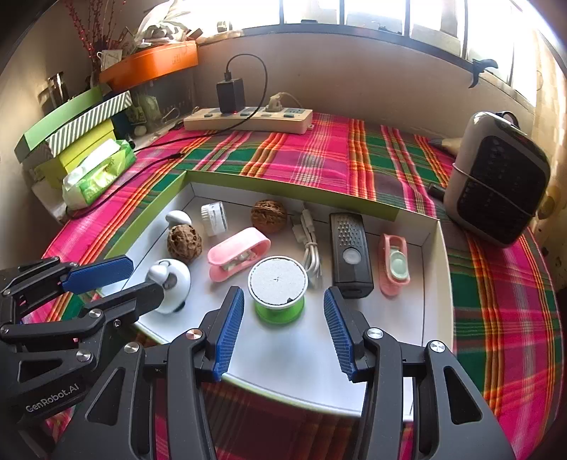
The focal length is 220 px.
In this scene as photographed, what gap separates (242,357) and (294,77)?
0.525 metres

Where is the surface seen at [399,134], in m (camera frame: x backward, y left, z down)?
(-0.356, -0.237, -0.207)

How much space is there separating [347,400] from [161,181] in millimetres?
306

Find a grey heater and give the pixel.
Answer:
[496,176]

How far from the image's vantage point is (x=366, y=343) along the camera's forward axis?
0.237 ft

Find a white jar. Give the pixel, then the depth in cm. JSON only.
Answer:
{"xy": [213, 218], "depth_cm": 16.6}

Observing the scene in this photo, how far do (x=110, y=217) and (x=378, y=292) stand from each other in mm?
306

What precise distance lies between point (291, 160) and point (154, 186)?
183mm

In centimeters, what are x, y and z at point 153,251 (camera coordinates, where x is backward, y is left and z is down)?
(-17.3, 11.6, 1.3)

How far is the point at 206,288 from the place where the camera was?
5.99 inches

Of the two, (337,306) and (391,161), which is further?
(391,161)

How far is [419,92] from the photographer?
1.033 feet

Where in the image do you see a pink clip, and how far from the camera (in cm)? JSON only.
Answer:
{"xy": [237, 256], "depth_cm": 14.3}

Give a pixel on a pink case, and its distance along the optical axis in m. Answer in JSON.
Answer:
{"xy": [393, 264], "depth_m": 0.135}

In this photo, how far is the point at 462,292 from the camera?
0.137 metres

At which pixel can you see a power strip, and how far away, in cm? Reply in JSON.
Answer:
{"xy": [283, 122], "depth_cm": 32.4}

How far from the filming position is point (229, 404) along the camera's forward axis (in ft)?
0.328

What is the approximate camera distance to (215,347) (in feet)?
0.233

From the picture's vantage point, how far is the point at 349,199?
6.45 inches

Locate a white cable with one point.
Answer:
(310, 247)

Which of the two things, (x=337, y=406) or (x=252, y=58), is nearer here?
(x=337, y=406)

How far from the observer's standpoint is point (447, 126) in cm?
33.1

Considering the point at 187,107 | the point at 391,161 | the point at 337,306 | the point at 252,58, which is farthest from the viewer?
the point at 187,107
